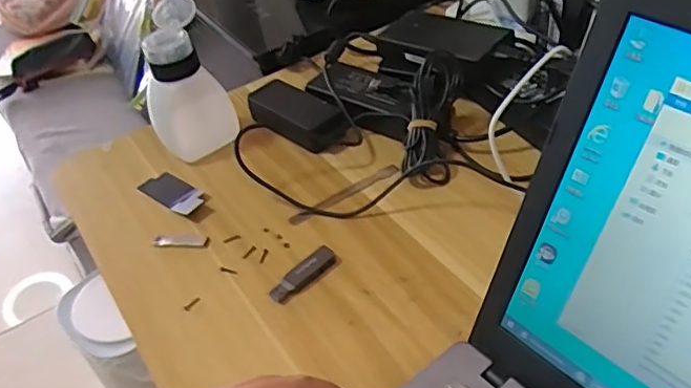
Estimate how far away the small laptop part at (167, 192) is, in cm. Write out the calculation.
Endpoints: (148, 179), (197, 210)
Physical span ~ 5.5 cm
Span in pixels = sqrt((197 - 148)**2 + (210 - 179)**2) = 58 px
Focal length ~ 590 px
Distance = focal length * physical span / span in pixels = 590 * 5.5 / 58 = 55.9 cm
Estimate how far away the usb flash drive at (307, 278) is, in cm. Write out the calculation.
Endpoints: (271, 299), (333, 251)
Physical span ~ 6.2 cm
Span in pixels = sqrt((333 - 271)**2 + (299 - 251)**2) = 78 px
Distance = focal length * physical span / span in pixels = 590 * 6.2 / 78 = 46.9 cm
